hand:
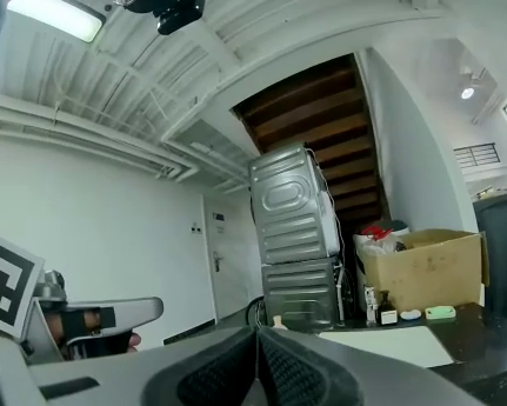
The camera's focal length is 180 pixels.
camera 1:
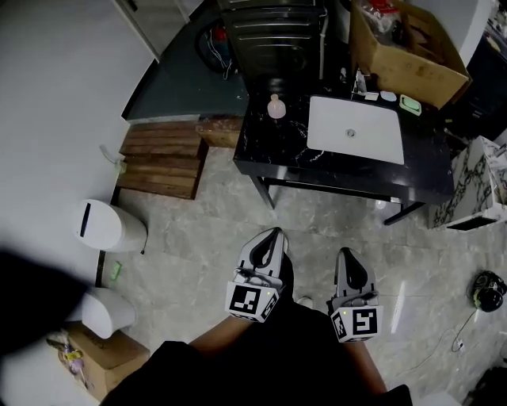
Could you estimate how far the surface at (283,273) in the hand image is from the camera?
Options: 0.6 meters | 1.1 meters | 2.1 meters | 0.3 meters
1.1 meters
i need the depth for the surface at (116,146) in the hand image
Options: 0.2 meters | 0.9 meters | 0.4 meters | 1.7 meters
1.7 meters
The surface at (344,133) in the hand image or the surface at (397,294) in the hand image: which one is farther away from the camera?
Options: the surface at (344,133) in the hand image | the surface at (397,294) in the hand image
the surface at (344,133) in the hand image
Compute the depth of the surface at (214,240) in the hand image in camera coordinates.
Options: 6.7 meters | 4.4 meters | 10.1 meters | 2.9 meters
2.9 meters
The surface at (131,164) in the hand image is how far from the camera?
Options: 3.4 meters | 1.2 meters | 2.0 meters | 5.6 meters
2.0 meters
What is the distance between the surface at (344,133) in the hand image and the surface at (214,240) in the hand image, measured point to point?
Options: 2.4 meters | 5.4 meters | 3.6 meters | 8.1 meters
2.4 meters
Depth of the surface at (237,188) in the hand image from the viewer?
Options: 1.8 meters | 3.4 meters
3.4 meters
